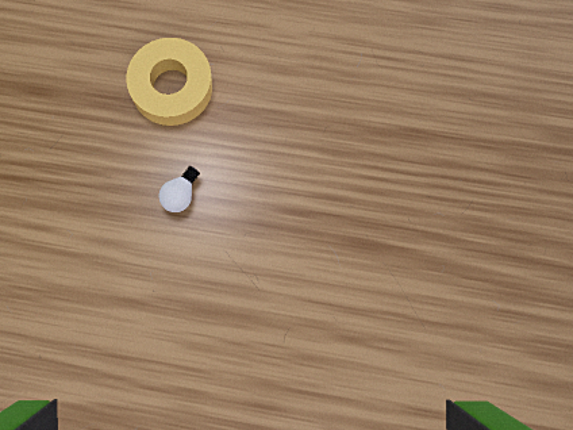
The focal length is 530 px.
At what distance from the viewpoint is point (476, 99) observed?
47.9cm

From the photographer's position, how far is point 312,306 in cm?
43.0

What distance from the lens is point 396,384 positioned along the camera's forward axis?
0.422 m

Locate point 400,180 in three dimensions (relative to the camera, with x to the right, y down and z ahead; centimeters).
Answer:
(9.4, -2.8, 45.8)

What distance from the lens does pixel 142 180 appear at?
444 mm

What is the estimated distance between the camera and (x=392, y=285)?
0.438 m

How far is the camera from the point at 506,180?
1.523 feet

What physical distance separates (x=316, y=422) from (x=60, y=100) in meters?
0.345

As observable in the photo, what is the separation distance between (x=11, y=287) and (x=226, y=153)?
21.1 cm

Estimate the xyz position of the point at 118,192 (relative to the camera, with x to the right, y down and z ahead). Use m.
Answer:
(-0.142, -0.019, 0.440)

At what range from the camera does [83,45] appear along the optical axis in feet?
1.533

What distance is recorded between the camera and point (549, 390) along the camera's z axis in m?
0.429

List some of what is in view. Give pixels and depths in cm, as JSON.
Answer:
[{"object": "bulb", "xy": [179, 191], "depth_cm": 41.8}]
